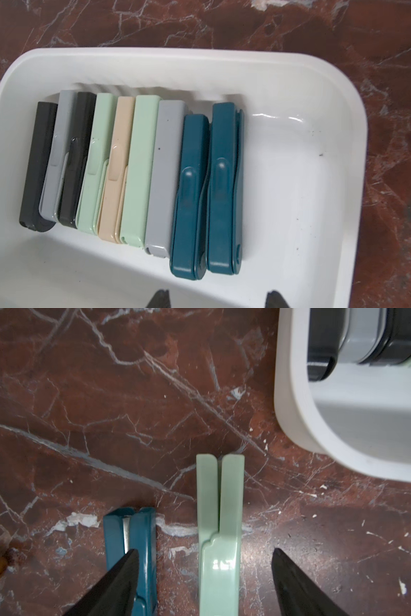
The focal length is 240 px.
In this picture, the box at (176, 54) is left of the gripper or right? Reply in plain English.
Left, as far as I can tell.
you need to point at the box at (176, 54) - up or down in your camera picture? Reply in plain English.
Looks like up.
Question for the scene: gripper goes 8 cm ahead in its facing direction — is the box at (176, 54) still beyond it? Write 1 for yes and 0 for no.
1
